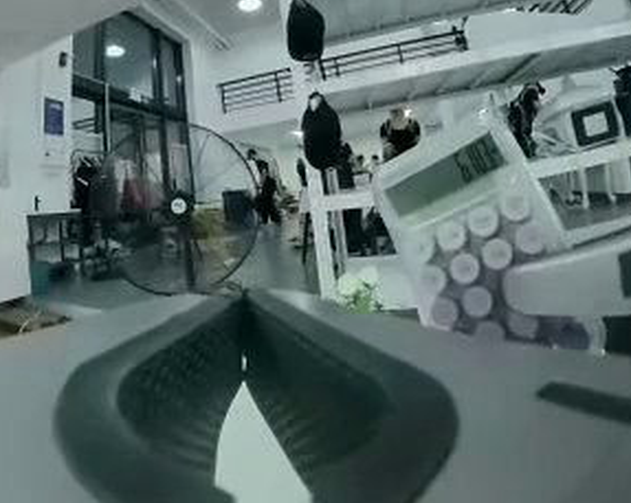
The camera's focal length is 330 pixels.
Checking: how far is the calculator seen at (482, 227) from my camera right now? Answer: Roughly 184 mm from the viewpoint.
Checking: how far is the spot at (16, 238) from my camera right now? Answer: Roughly 2297 mm from the viewpoint.
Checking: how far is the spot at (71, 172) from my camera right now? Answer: Roughly 3230 mm from the viewpoint.
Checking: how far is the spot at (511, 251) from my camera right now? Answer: Roughly 174 mm from the viewpoint.
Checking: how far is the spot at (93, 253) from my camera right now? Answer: Roughly 3619 mm from the viewpoint.
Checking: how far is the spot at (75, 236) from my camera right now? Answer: Roughly 3320 mm from the viewpoint.
